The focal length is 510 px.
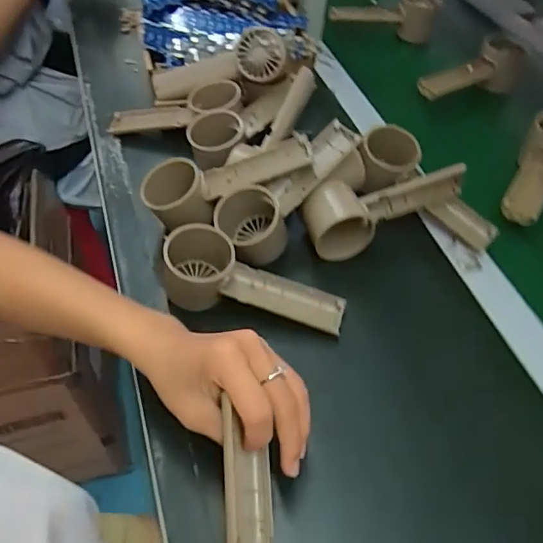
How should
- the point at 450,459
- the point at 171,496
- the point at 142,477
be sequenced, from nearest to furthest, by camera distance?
the point at 171,496 → the point at 450,459 → the point at 142,477

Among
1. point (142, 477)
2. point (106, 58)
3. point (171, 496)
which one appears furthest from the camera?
point (142, 477)

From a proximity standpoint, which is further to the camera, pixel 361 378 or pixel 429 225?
pixel 429 225

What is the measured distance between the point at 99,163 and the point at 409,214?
33.5 centimetres

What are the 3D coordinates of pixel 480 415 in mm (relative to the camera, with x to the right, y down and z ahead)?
(172, 119, 419)

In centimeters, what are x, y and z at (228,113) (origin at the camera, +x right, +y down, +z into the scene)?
(-4.6, -16.6, 53.5)

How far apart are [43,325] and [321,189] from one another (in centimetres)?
25.8

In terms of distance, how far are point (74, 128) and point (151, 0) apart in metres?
0.371

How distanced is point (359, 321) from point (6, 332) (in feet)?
1.523

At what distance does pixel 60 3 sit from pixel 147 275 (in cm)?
79.2

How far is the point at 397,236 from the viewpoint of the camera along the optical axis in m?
0.496

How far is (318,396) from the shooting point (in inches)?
17.75

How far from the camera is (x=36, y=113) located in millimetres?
878

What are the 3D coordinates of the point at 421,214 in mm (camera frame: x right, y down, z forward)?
(148, -56, 501)

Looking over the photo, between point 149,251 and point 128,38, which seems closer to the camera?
point 149,251

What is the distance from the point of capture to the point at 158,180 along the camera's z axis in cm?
47.0

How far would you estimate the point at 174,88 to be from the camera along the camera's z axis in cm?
57.9

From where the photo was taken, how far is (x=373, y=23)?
76.3cm

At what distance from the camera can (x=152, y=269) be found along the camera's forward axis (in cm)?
48.0

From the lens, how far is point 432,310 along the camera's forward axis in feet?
1.500

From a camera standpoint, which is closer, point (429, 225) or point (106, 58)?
point (429, 225)

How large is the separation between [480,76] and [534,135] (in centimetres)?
15.6

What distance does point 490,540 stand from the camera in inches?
15.38
